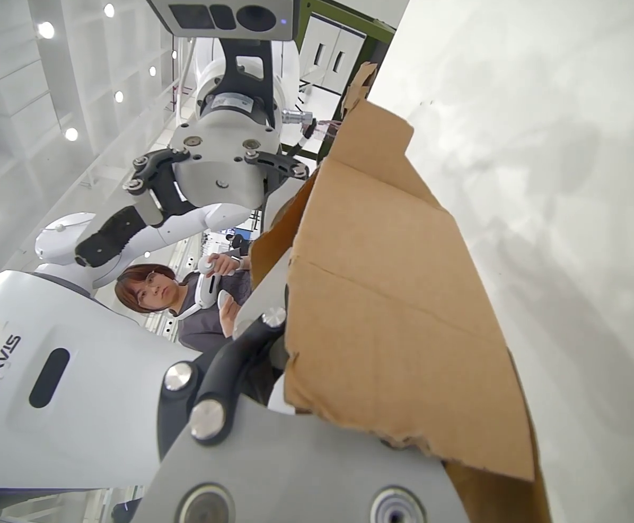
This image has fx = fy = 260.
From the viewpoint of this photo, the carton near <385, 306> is 74 mm away.
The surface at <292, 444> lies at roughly 57 mm from the camera.
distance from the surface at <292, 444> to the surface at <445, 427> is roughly 35 mm
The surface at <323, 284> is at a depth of 73 mm.
